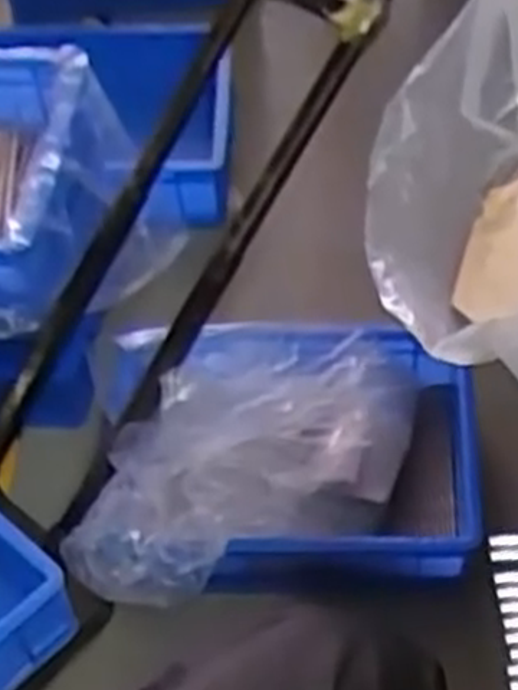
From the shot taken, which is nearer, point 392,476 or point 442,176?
point 442,176

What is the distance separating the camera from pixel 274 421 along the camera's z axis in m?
1.147

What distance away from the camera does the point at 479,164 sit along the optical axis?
55.0 centimetres

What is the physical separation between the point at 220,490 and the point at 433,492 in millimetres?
248

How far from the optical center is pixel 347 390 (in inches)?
47.11

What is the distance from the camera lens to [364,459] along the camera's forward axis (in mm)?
1182

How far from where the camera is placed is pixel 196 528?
1.099m

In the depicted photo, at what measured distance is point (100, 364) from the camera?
1178 mm

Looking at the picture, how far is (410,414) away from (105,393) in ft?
1.102

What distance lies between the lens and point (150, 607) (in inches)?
43.09

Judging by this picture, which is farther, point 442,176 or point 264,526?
point 264,526

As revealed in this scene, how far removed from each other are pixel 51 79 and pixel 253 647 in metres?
0.744

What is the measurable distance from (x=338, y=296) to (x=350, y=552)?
0.617m

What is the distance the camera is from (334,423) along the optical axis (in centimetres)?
116.4

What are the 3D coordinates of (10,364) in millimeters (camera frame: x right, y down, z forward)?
(-260, 24, 1198)

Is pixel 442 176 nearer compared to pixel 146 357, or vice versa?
pixel 442 176

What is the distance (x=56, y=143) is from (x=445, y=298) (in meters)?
0.709

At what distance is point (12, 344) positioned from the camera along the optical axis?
1.167m

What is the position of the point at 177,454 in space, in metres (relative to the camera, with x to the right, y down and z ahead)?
(-0.081, 0.113, 1.115)

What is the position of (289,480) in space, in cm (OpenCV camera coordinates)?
(3.2, 14.4, 115.0)

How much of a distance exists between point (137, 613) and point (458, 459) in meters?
0.399
